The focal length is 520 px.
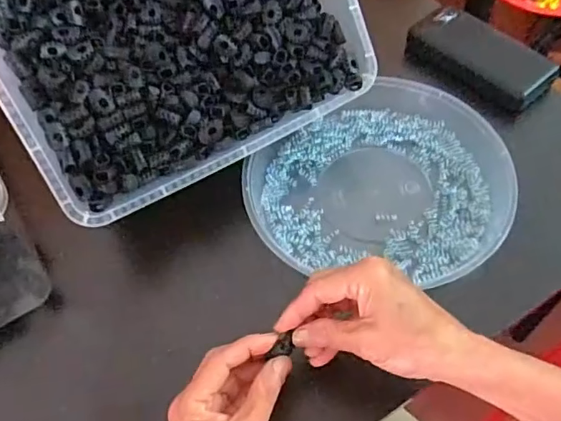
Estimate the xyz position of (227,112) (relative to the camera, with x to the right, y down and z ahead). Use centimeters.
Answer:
(-4.7, -8.7, 45.6)

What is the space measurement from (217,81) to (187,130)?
0.174 ft

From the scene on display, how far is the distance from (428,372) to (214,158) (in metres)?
0.244

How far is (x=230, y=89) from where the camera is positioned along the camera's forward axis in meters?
0.459

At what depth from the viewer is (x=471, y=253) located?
16.73 inches

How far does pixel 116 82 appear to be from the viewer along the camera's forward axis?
0.431 m

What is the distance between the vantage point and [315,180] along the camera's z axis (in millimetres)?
494

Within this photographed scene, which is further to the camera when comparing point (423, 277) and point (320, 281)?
point (423, 277)

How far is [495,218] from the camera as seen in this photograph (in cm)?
44.7

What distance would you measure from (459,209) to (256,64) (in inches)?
8.79

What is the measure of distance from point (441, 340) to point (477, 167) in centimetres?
23.1

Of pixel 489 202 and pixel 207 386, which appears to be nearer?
pixel 207 386

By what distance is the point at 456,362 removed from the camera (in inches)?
12.02

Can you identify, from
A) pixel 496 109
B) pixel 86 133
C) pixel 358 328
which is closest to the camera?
pixel 358 328

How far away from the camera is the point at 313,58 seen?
1.516ft

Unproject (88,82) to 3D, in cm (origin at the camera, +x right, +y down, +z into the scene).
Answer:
(-15.6, -10.4, 42.6)

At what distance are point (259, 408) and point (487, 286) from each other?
1.097 ft

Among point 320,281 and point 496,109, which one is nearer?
point 320,281

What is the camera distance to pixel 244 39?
1.501ft

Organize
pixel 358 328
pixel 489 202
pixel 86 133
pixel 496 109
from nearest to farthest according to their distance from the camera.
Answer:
pixel 358 328 → pixel 86 133 → pixel 489 202 → pixel 496 109

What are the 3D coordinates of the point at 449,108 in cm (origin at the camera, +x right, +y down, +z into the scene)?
(16.7, -10.1, 50.3)

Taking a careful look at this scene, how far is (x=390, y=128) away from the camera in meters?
0.521

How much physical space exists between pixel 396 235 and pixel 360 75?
0.151 m
